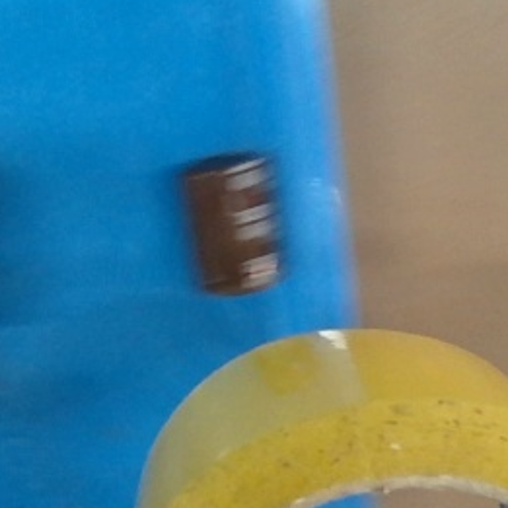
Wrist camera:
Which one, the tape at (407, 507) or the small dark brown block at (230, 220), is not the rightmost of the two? The small dark brown block.
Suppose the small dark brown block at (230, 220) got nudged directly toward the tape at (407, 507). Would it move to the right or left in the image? Right.
